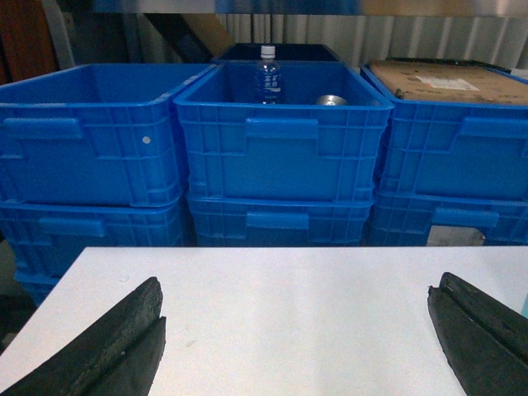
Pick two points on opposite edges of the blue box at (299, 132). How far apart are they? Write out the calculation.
Real size ≈ 28.8 cm
Opposite edges: (185, 132), (382, 132)
Apparent size = 382 - 185 = 197 px
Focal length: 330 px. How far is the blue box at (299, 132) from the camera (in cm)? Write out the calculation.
Depth = focal length * real size / apparent size = 330 * 28.8 / 197 = 48.2 cm
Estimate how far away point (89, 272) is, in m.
0.473
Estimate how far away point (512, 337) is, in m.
0.074
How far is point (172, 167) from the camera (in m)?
0.512
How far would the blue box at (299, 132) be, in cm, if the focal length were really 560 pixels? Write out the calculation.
Depth = focal length * real size / apparent size = 560 * 28.8 / 197 = 81.9 cm
